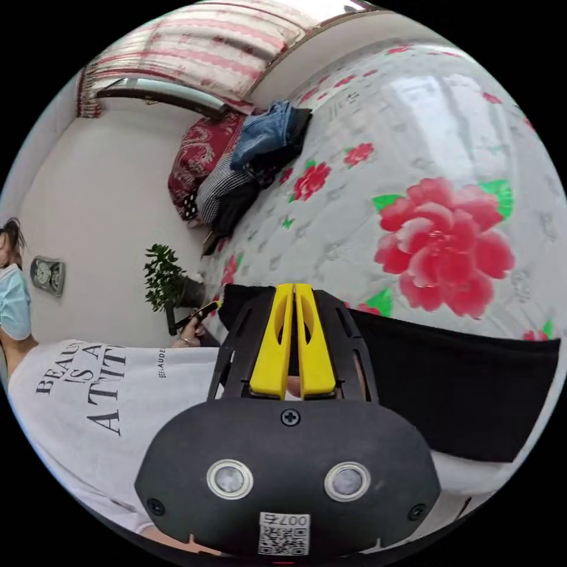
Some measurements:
Prompt: Looking at this photo, what's the depth of point column 215, row 221, in inches? Round it.
Response: Looking through the camera, point column 215, row 221 is about 47 in away.

Prompt: how much further back is point column 270, row 145 compared to point column 335, row 203
Answer in inches. Round it.
Response: The distance from the camera to point column 270, row 145 exceeds that to point column 335, row 203 by 8 in.

Prompt: how far away is point column 215, row 221 from point column 335, row 203
Answer in inches. Round it.
Response: The distance of point column 335, row 203 from point column 215, row 221 is about 41 in.

Prompt: Need depth of point column 352, row 226 from the camera. Answer in inches. Round it.
Response: In camera coordinates, point column 352, row 226 has a depth of 16 in.

Prompt: Estimate how far from the lens point column 398, row 191 is. Answer in inches. Round it.
Response: Measured from the camera, point column 398, row 191 is 12 in away.

